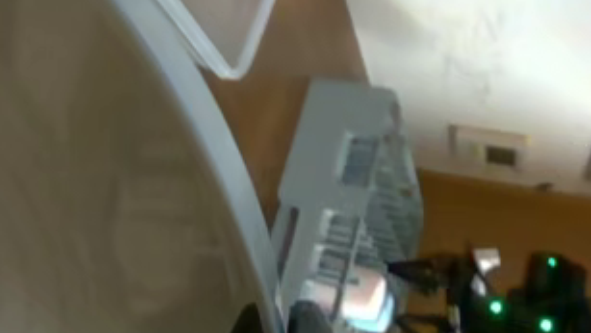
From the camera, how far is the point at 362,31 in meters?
0.91

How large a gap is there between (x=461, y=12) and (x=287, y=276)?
1.333ft

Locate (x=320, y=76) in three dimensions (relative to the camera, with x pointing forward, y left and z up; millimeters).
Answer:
(800, -32, 117)

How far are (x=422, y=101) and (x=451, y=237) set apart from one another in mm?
327

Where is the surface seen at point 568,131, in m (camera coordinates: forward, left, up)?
(1.014, -0.442, 0.057)

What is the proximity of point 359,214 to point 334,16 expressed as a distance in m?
0.28

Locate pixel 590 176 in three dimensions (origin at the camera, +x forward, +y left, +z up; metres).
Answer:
(1.135, -0.530, -0.016)

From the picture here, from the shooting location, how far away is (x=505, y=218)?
1.24 meters

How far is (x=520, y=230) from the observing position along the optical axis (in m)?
1.22

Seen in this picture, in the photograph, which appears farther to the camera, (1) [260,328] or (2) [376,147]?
(2) [376,147]

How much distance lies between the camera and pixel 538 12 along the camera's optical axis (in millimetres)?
765

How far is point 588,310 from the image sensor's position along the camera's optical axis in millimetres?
741

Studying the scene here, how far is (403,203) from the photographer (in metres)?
1.02

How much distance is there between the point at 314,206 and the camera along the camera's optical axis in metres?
0.71

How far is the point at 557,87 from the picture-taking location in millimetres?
904

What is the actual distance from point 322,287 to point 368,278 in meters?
0.15

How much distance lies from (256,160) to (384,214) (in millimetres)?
373

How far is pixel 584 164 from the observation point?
1.10 meters

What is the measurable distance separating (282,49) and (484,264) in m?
0.40
